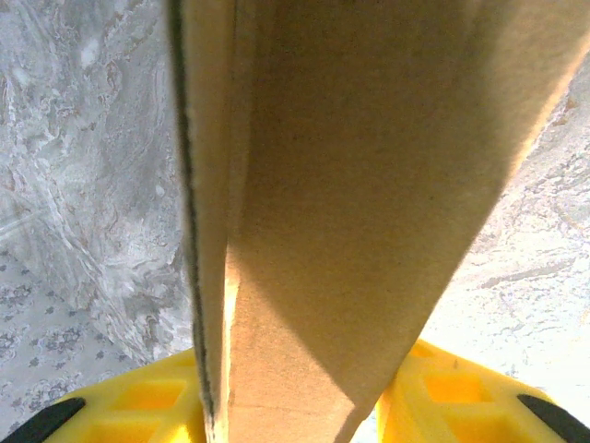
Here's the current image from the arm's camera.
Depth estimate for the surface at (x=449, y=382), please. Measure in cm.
About 7.2 centimeters from the camera.
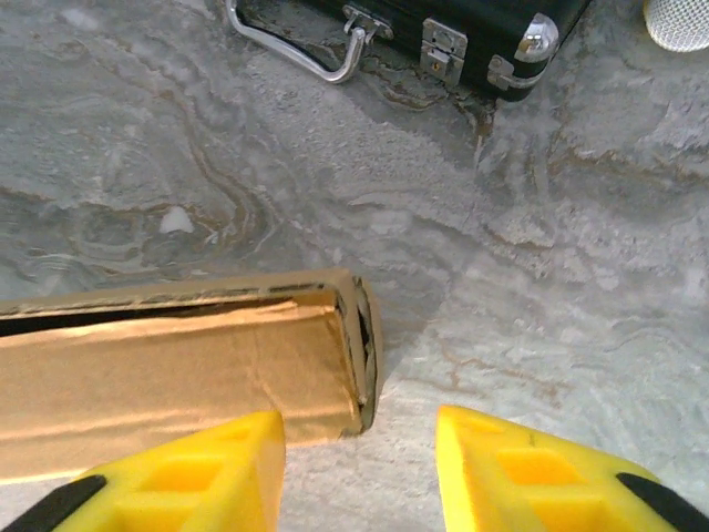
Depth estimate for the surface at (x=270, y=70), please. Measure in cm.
About 28.7 centimeters from the camera.
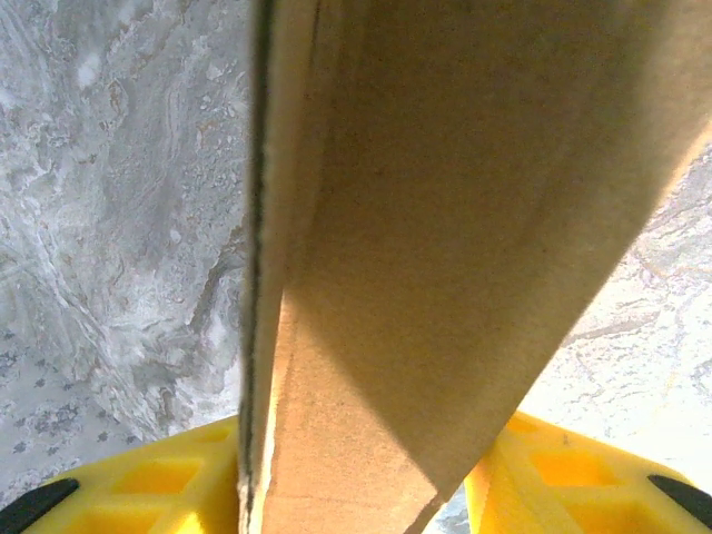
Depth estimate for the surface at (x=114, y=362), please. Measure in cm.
About 46.1 centimeters from the camera.
